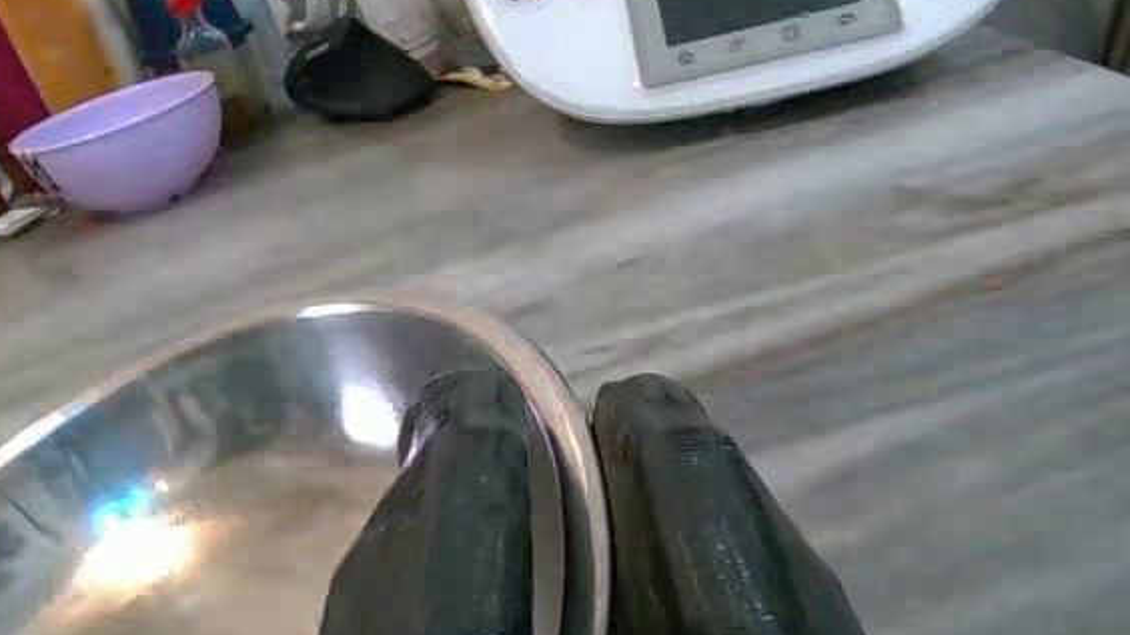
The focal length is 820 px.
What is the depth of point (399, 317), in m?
0.155
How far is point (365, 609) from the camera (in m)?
0.063
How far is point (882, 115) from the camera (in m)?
0.358
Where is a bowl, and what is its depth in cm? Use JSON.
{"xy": [125, 151], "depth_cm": 48.9}
